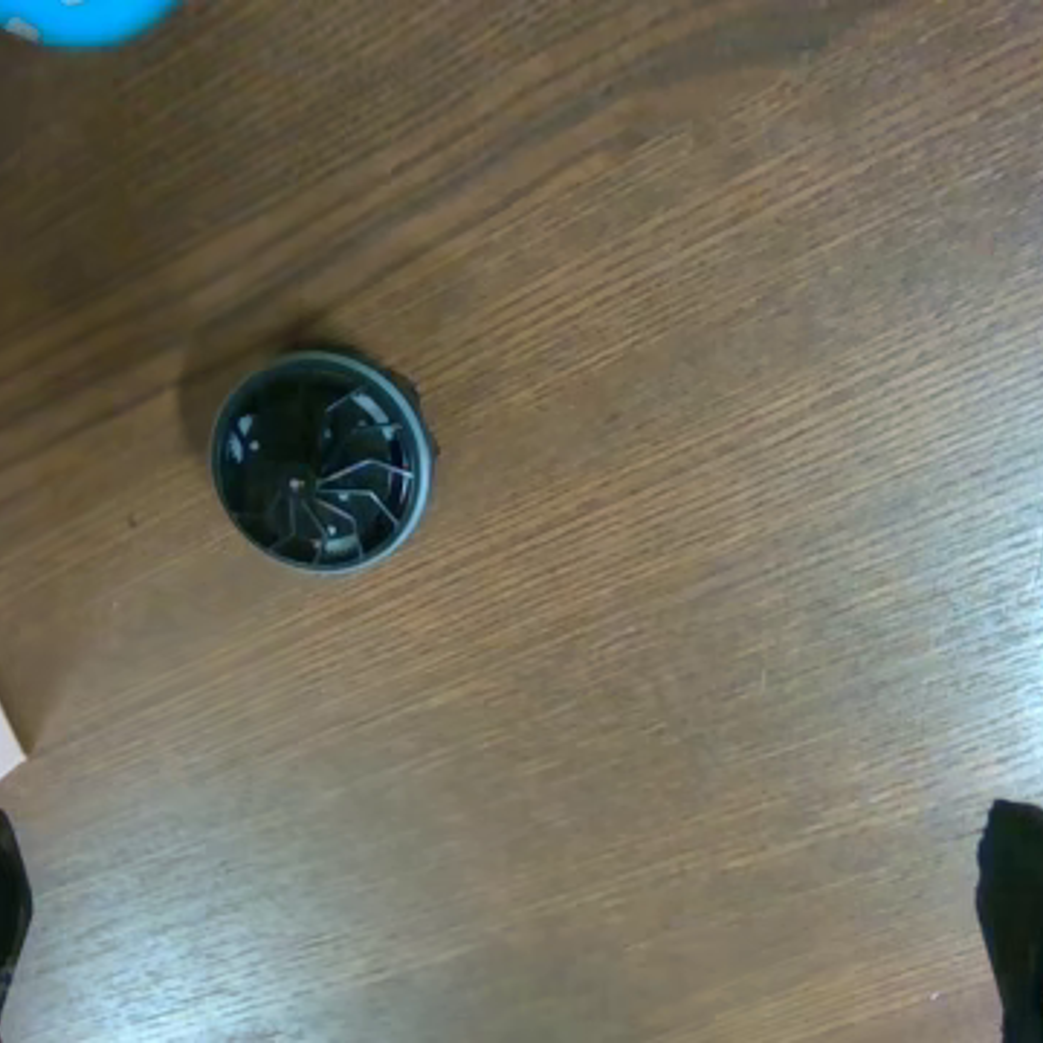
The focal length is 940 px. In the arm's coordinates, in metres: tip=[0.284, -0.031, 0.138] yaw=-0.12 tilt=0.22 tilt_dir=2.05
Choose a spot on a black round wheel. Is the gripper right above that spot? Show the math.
Black round wheel: pixel (320, 430)
Spot straight below the gripper: (552, 513)
Gap right in the image ≈ -0.052 m
Gap up in the image ≈ 0.024 m
Image right, in the arm's axes = (cos(yaw), sin(yaw)) = (cos(-0.12), sin(-0.12)) = (0.993, -0.120)
Image up, in the arm's axes = (-sin(yaw), cos(yaw)) = (0.120, 0.993)
Move = gap right * image right + gap up * image up = -0.052 * (0.993, -0.120) + 0.024 * (0.120, 0.993) = (-0.049, 0.030) m
Goal = tip + move = (0.284, -0.031) + (-0.049, 0.030) = (0.235, -0.001) m
Distance to move = sqrt((-0.049)^2 + 0.030^2) = 0.057 m
Lined up (within 0.02 m)? 0.057 >= 0.02, so no
